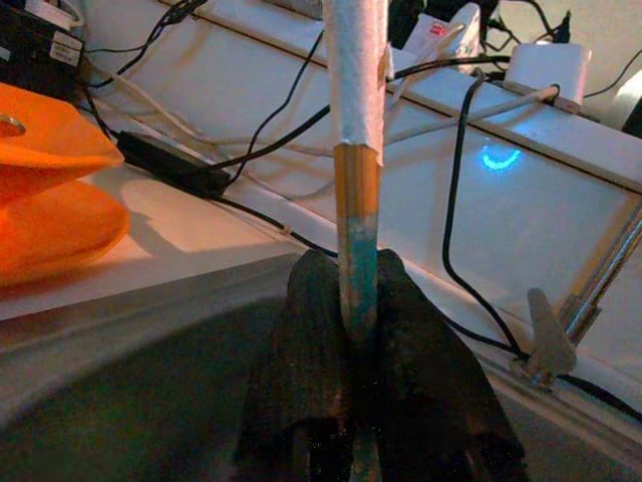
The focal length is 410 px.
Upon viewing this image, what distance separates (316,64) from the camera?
0.456m

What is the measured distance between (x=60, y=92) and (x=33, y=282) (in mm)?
459

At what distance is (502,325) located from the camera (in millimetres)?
391

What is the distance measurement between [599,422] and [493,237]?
7.24 inches

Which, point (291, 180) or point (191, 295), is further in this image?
point (291, 180)

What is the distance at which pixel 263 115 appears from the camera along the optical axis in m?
0.483

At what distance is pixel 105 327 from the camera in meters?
0.190

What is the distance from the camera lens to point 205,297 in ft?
0.860

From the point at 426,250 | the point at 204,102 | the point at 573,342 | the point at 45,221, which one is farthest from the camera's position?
the point at 204,102

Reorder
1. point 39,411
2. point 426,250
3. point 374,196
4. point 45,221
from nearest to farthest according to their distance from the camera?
point 374,196 < point 39,411 < point 45,221 < point 426,250

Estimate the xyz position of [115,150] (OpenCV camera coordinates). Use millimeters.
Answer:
(-134, -57, 260)

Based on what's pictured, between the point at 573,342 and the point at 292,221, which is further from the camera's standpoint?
the point at 292,221

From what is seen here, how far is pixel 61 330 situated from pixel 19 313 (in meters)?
0.019

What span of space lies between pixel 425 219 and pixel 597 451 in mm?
245

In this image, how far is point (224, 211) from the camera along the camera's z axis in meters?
0.459

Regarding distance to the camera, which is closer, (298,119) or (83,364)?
(83,364)

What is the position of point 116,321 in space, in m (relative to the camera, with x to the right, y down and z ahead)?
(-0.101, 0.042, 0.198)

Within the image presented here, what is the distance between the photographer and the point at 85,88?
550 millimetres

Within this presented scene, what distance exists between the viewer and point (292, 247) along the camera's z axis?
17.43 inches

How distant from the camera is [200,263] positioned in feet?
1.012

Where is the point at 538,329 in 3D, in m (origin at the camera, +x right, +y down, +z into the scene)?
(0.181, 0.077, 0.335)

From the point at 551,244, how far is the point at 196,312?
33.9cm

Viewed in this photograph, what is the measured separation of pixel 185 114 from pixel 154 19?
0.451 feet
